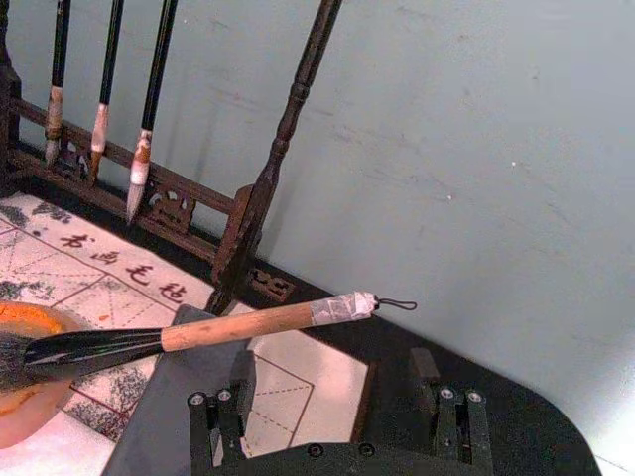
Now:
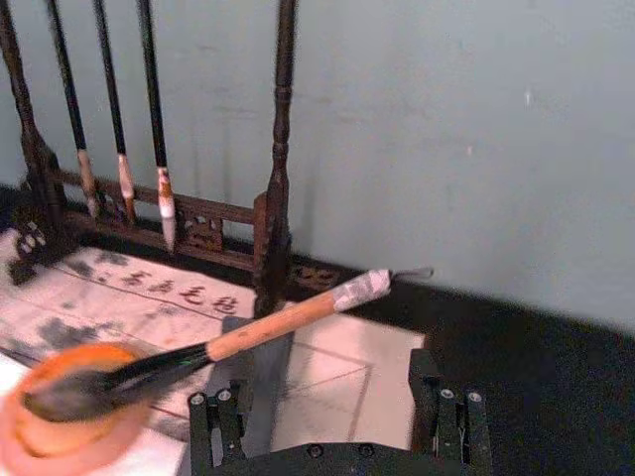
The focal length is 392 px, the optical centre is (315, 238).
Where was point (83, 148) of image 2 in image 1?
[59, 86]
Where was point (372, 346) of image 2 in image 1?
[319, 367]
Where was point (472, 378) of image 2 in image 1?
[409, 416]
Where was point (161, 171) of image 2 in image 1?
[144, 133]
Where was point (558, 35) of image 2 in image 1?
[553, 115]
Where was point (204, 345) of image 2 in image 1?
[159, 332]
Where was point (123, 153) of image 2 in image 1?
[106, 103]
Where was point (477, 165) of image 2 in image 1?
[453, 212]
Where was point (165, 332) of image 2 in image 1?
[100, 307]
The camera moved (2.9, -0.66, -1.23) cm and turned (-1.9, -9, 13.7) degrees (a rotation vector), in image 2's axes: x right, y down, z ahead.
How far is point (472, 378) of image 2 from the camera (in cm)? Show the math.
Match in image 1: (409, 416)
Lens distortion: small
Without the rotation = (409, 416) rotated by (1.9, 9, -13.7) degrees = (516, 375)
Parallax in x = 516 - 472 = 44 px
Pixels from centre = 516 - 315 = 201 px
Depth = (focal length * move right - pixels from centre * move ahead) / parallax = (392 * 2.9 - 201 * (-1.23)) / 44 = (1136.8 - (-247.23)) / 44 = 1384.03 / 44 = 31.5 cm
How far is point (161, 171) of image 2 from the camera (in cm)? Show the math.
Match in image 1: (144, 133)
Lens distortion: small
Without the rotation = (144, 133) rotated by (1.9, 9, -13.7) degrees = (192, 160)
Parallax in x = 192 - 161 = 31 px
Pixels from centre = 192 - 315 = -123 px
Depth = (focal length * move right - pixels from centre * move ahead) / parallax = (392 * 2.9 - (-123) * (-1.23)) / 31 = (1136.8 - 151.29) / 31 = 985.51 / 31 = 31.8 cm
